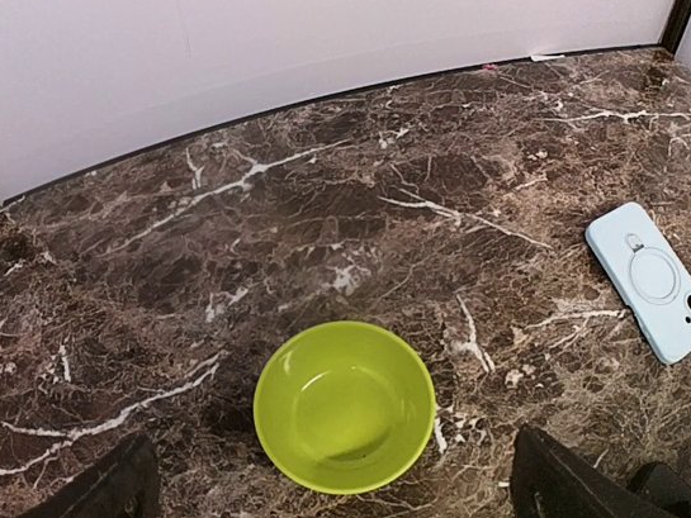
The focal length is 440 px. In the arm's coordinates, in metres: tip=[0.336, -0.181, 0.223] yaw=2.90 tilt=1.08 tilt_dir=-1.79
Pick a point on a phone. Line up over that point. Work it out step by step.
Phone: at (675, 317)
Where the gripper would land: (351, 501)
Error right in the image: about 0.289 m
Error up in the image: about 0.102 m
Image right, in the arm's axes = (cos(yaw), sin(yaw)) = (cos(2.90), sin(2.90)) = (-0.971, 0.239)
Image up, in the arm's axes = (-sin(yaw), cos(yaw)) = (-0.239, -0.971)
Move = error right * image right + error up * image up = 0.289 * (-0.971, 0.239) + 0.102 * (-0.239, -0.971) = (-0.305, -0.030) m
Target = tip + move = (0.336, -0.181) + (-0.305, -0.030) = (0.031, -0.211) m
Distance to move = sqrt((-0.305)^2 + (-0.030)^2) = 0.306 m
Already lined up (within 0.02 m)? 0.306 >= 0.02, so no
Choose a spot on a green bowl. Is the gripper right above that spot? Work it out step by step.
Green bowl: at (345, 393)
Where the gripper would land: (351, 501)
Error right in the image: about -0.001 m
Error up in the image: about 0.077 m
Image right, in the arm's axes = (cos(yaw), sin(yaw)) = (cos(2.90), sin(2.90)) = (-0.971, 0.239)
Image up, in the arm's axes = (-sin(yaw), cos(yaw)) = (-0.239, -0.971)
Move = error right * image right + error up * image up = -0.001 * (-0.971, 0.239) + 0.077 * (-0.239, -0.971) = (-0.017, -0.075) m
Target = tip + move = (0.336, -0.181) + (-0.017, -0.075) = (0.319, -0.256) m
Distance to move = sqrt((-0.017)^2 + (-0.075)^2) = 0.077 m
Lined up (within 0.02 m)? 0.077 >= 0.02, so no
